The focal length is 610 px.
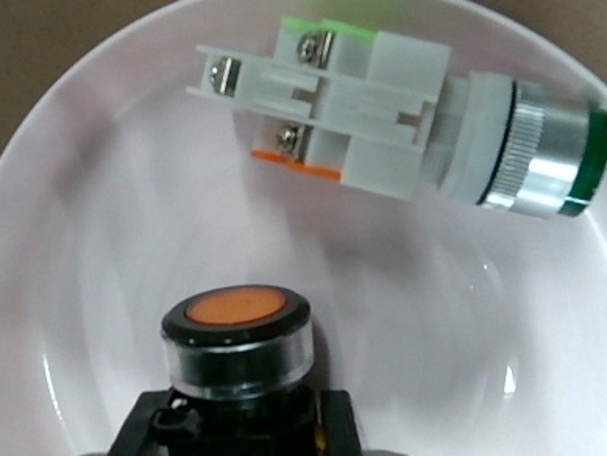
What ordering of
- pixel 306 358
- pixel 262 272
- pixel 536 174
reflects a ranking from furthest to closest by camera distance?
pixel 262 272, pixel 306 358, pixel 536 174

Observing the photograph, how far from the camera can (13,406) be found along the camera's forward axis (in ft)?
0.543

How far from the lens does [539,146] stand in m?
0.114

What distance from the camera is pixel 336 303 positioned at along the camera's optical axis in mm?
158

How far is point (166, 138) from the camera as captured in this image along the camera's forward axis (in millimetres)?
156

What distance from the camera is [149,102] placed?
0.152m

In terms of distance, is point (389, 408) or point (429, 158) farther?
point (389, 408)

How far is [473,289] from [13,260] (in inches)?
4.73

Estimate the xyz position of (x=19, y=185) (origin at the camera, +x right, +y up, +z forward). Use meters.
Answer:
(-0.073, 0.011, 0.152)

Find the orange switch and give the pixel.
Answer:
(241,350)

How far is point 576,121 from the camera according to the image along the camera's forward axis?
11.5cm

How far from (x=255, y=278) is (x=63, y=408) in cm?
6.9

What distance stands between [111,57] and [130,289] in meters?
0.063

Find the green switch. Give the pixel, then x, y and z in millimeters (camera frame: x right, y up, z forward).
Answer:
(404, 124), at (19, 20, 114)

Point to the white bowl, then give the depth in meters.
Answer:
(91, 163), 0.158 meters

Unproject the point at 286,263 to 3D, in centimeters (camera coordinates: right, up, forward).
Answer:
(-0.5, -0.9, 15.8)

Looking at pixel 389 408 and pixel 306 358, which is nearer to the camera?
pixel 306 358

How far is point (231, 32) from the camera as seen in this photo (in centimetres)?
13.5

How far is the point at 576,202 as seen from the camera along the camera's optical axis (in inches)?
4.62
